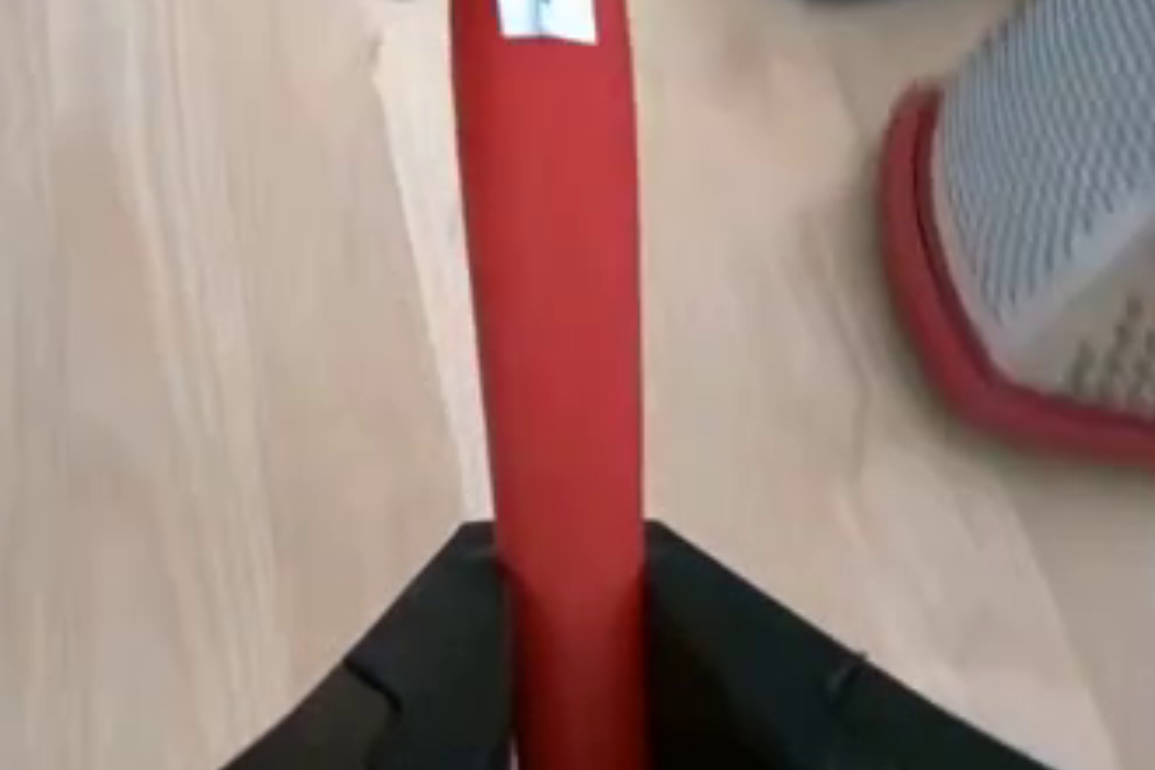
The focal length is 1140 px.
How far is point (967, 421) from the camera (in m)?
0.304
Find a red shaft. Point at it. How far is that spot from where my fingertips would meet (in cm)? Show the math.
Where the fingertips would meet: at (556, 567), depth ≈ 10.9 cm
Red shaft: at (547, 75), depth ≈ 10.6 cm
Forward = object depth − fingertip depth = 10.6 − 10.9 = -0.3 cm
Right of the fingertips ≈ -0.1 cm
Down from the fingertips ≈ -4.7 cm
Distance = √(forward² + right² + down²) = √((-0.3)² + (-0.1)² + (-4.7)²) = 4.7 cm
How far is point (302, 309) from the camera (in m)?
0.303
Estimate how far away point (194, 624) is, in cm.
26.6
